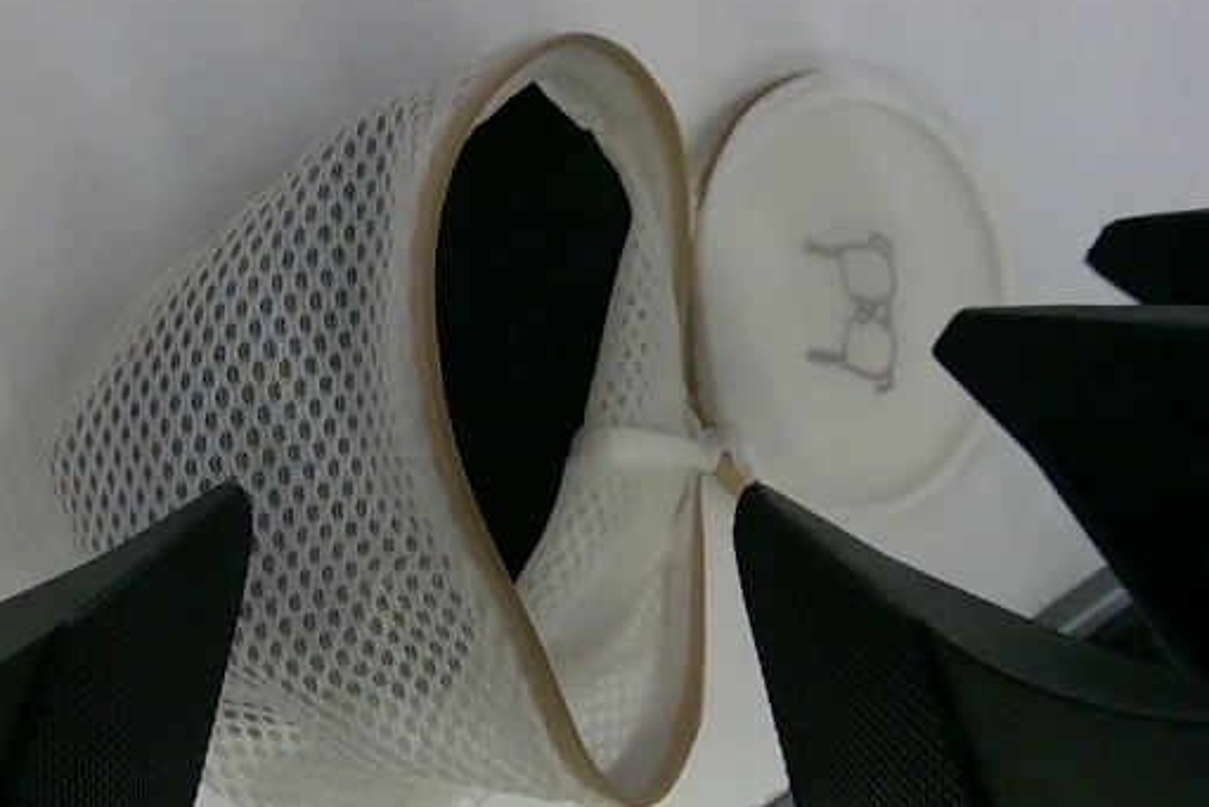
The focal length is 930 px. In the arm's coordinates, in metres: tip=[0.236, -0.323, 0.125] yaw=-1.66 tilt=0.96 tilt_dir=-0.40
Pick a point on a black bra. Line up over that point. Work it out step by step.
Black bra: at (521, 306)
Where the gripper would land: (475, 515)
Error right in the image ≈ 0.031 m
Error up in the image ≈ 0.042 m
Image right, in the arm's axes = (cos(yaw), sin(yaw)) = (cos(-1.66), sin(-1.66)) = (-0.089, -0.996)
Image up, in the arm's axes = (-sin(yaw), cos(yaw)) = (0.996, -0.089)
Move = error right · image right + error up · image up = 0.031 · (-0.089, -0.996) + 0.042 · (0.996, -0.089) = (0.039, -0.035) m
Goal = tip + move = (0.236, -0.323) + (0.039, -0.035) = (0.275, -0.358) m
Length of the move = √(0.039² + (-0.035)²) = 0.052 m
Already lined up (within 0.02 m)? 0.052 ≥ 0.02, so no
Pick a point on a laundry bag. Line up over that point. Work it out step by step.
Laundry bag: at (320, 519)
Where the gripper would land: (475, 515)
Error right in the image ≈ -0.021 m
Error up in the image ≈ -0.002 m
Image right, in the arm's axes = (cos(yaw), sin(yaw)) = (cos(-1.66), sin(-1.66)) = (-0.089, -0.996)
Image up, in the arm's axes = (-sin(yaw), cos(yaw)) = (0.996, -0.089)
Move = error right · image right + error up · image up = -0.021 · (-0.089, -0.996) + (-0.002) · (0.996, -0.089) = (0.000, 0.021) m
Goal = tip + move = (0.236, -0.323) + (0.000, 0.021) = (0.236, -0.302) m
Length of the move = √(0.000² + 0.021²) = 0.021 m
Already lined up (within 0.02 m)? 0.021 ≥ 0.02, so no
